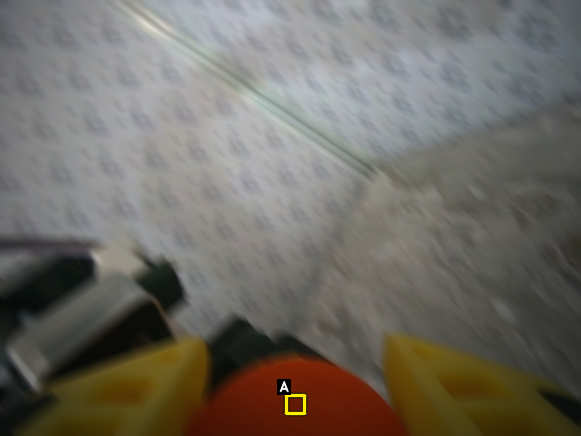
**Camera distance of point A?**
Somewhere near 7 centimeters.

